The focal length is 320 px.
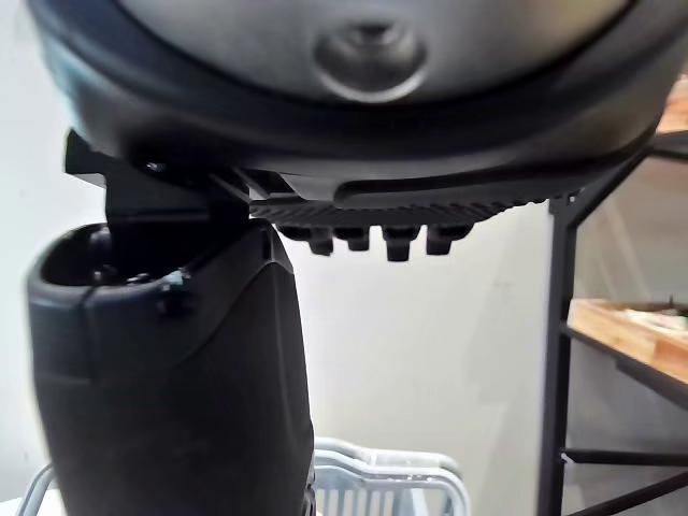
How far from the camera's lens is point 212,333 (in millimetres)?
55

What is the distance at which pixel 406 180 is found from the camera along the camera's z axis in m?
0.065

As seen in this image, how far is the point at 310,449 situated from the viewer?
8.8 cm

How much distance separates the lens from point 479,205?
0.076 meters

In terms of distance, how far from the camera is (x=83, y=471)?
0.052 meters

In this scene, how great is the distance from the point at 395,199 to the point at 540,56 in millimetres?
33

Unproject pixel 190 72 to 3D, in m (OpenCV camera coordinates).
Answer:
(-0.022, -0.026, 0.044)

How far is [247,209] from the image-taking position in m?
0.068

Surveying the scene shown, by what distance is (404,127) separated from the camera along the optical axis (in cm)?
5.0

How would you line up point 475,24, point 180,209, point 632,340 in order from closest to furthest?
point 475,24 → point 180,209 → point 632,340

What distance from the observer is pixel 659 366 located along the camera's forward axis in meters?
0.497

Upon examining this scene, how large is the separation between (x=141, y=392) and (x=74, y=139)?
0.052 metres

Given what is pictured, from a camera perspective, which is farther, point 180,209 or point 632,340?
point 632,340

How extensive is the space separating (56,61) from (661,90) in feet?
0.284

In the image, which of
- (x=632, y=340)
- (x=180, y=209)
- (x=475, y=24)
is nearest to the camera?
(x=475, y=24)

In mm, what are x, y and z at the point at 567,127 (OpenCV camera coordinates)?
(33, -20, 49)

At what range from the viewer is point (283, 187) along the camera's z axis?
0.069 meters

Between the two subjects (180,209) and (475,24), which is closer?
(475,24)

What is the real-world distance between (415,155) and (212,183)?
0.038 meters

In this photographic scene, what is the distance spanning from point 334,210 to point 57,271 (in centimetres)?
5.4

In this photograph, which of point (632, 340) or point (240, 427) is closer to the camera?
point (240, 427)

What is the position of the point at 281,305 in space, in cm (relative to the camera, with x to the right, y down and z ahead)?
(-1.5, 1.0, 7.2)
